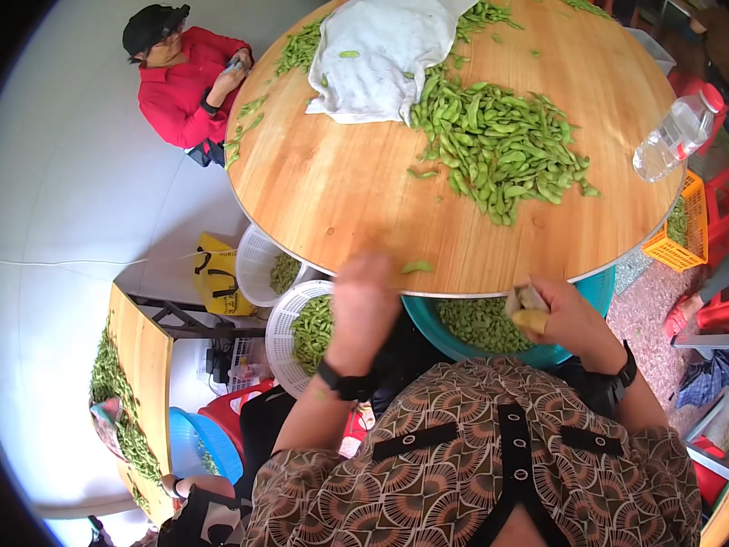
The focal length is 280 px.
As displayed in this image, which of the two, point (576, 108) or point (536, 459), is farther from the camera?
point (576, 108)

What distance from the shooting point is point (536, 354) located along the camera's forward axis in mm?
418

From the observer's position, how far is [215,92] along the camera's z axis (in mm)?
654

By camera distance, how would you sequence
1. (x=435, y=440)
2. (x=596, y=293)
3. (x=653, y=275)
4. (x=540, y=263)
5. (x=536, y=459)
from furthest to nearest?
1. (x=653, y=275)
2. (x=596, y=293)
3. (x=540, y=263)
4. (x=435, y=440)
5. (x=536, y=459)

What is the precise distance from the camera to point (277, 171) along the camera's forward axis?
49.6 centimetres

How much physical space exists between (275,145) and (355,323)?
1.364 feet

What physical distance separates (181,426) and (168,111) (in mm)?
1083

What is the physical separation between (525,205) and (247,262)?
3.824 feet

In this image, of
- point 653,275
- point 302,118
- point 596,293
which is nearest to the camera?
point 596,293

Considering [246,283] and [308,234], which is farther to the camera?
[246,283]

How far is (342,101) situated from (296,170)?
161 mm

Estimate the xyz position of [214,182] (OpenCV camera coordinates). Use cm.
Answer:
(-73.1, -42.8, 116.0)

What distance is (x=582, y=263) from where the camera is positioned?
286mm

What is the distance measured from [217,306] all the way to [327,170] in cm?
90.0

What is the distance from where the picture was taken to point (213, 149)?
2.898 ft

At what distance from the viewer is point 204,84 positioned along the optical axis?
67.4 centimetres

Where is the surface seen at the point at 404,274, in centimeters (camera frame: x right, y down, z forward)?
(5.2, 0.1, 36.6)

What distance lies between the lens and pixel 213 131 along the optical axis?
789 mm

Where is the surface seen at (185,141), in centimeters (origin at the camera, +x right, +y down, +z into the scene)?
(-62.5, -43.9, 73.6)

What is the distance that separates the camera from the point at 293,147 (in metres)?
0.495

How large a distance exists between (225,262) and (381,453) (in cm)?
117.7

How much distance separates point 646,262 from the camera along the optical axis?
0.765 meters

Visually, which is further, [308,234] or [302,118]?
[302,118]
